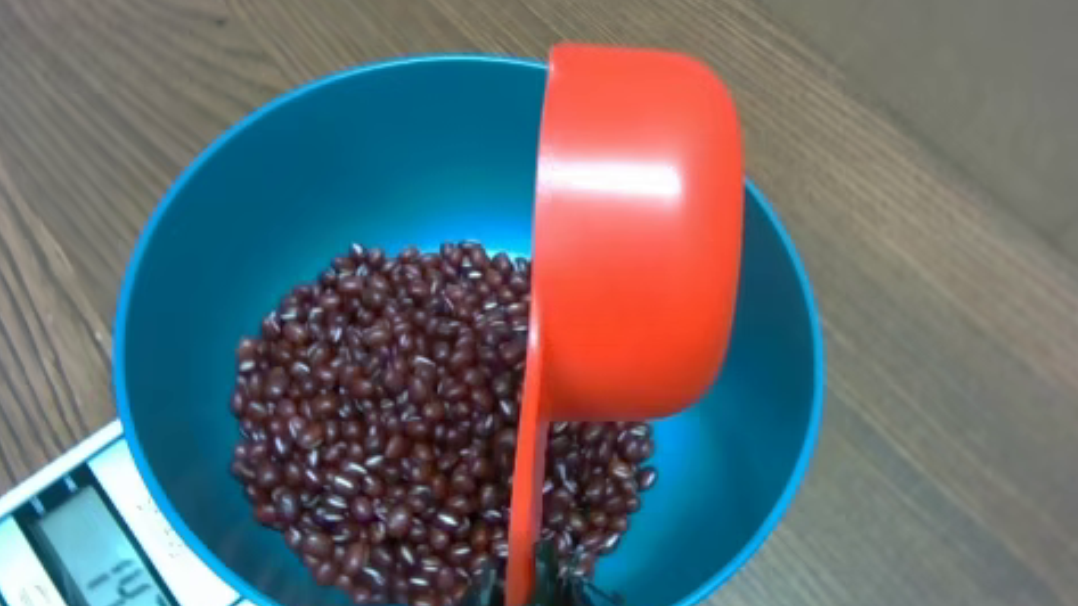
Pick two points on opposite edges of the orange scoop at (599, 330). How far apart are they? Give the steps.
Physical size ~ 2.9 cm
Endpoints: (529, 325), (725, 340)
Size in the image = sqrt((725 - 529)**2 + (340 - 325)**2) = 197 px
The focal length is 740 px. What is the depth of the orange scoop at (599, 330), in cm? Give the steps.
Depth = focal length * physical size / size in the image = 740 * 2.9 / 197 = 10.9 cm
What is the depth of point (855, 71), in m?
0.40
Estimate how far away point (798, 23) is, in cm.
41.1
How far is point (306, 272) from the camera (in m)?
0.23
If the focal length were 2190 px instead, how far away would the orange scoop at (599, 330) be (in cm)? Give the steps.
Depth = focal length * physical size / size in the image = 2190 * 2.9 / 197 = 32.2 cm
